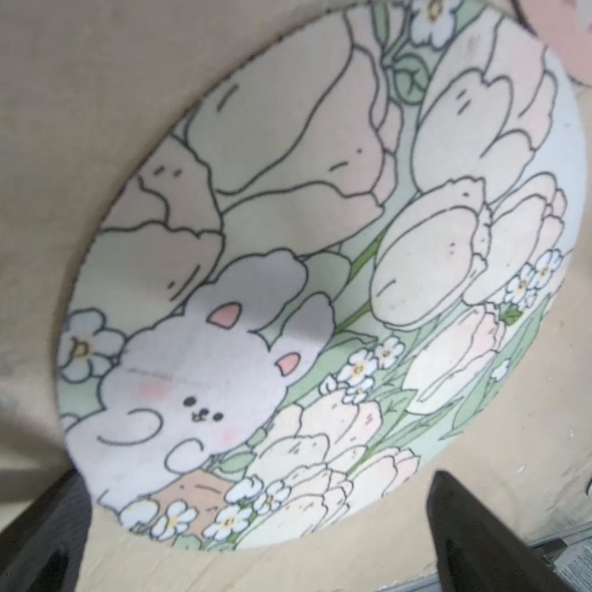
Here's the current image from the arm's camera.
Q: How should the TCP move vertically in its camera image, up or down, to point straight at the pale green bunny coaster seen at [320, 276]?
A: up
Q: How far does the pale green bunny coaster seen at [320, 276] sit to either side of the jaws?
A: right: 1.2 cm
Q: How far is the pale green bunny coaster seen at [320, 276] in front of your fingers, counting only the direction they point?
A: around 2.5 cm
